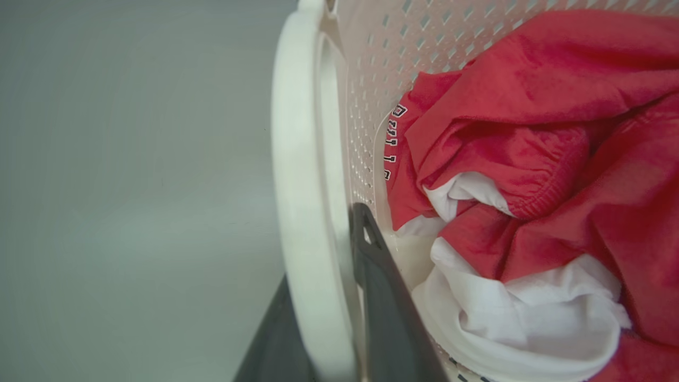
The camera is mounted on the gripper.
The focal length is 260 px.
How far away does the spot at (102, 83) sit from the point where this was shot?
33.4 centimetres
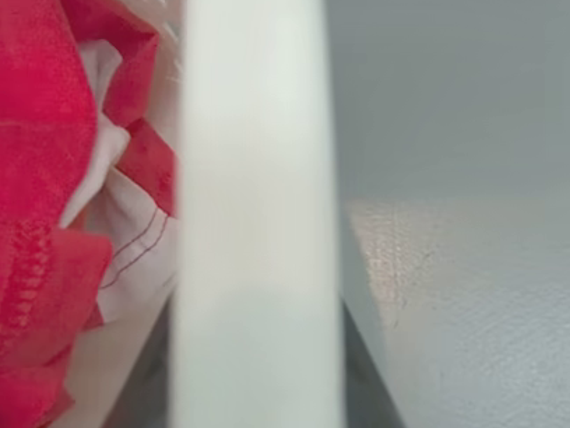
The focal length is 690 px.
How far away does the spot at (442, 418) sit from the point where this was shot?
20.8 centimetres
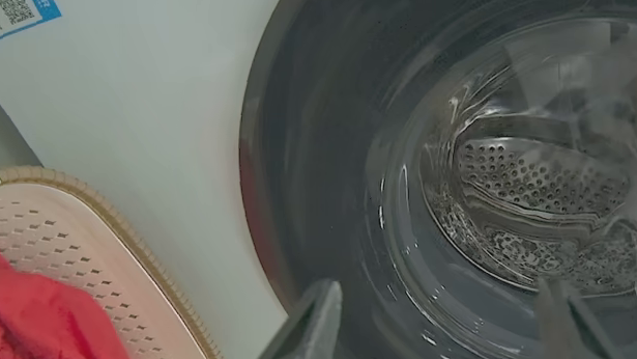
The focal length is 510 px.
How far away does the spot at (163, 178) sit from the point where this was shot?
44.2 centimetres
